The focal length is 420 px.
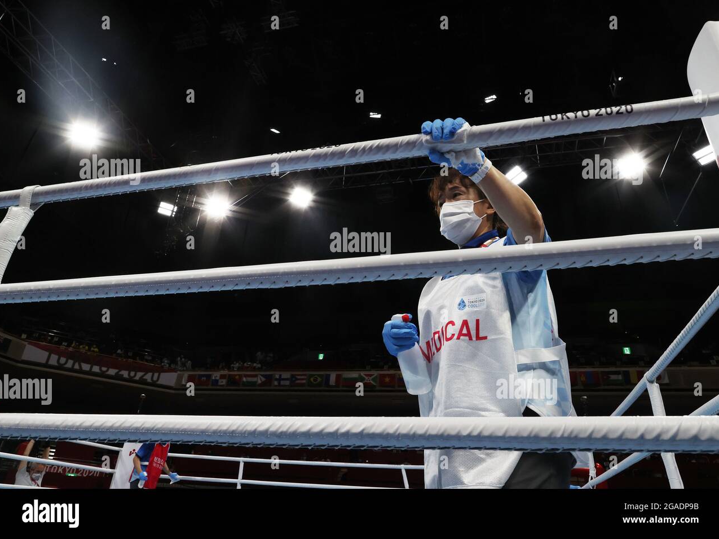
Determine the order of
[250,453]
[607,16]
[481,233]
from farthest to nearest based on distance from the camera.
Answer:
[250,453] > [607,16] > [481,233]

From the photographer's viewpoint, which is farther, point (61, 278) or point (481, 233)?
point (61, 278)

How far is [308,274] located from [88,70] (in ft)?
20.6

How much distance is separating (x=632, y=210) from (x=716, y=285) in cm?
274

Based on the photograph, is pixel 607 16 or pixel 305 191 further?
pixel 305 191

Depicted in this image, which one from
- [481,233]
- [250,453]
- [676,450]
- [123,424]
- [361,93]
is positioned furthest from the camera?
[250,453]

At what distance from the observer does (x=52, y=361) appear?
8.27m

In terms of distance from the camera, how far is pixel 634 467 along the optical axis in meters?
6.70

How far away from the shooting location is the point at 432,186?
1.36 metres

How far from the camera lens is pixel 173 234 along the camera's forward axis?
7758mm

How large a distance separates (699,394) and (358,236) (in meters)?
6.32

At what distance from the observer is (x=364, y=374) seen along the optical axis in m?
8.63

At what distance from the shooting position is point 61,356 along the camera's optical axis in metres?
8.38

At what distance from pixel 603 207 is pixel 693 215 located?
4.57 feet

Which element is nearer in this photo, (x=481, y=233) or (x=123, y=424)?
(x=123, y=424)

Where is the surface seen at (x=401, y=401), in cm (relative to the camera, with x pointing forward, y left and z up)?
(808, -81, -255)

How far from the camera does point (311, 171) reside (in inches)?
281

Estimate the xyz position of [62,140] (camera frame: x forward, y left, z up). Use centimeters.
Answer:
(670, 473, 206)

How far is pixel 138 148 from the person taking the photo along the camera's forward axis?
6.40 meters

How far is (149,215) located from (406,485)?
811cm

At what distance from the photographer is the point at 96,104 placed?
5.73m

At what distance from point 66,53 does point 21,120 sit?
7.31 feet

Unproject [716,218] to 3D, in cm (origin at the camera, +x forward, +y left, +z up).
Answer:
(721, -614, 88)
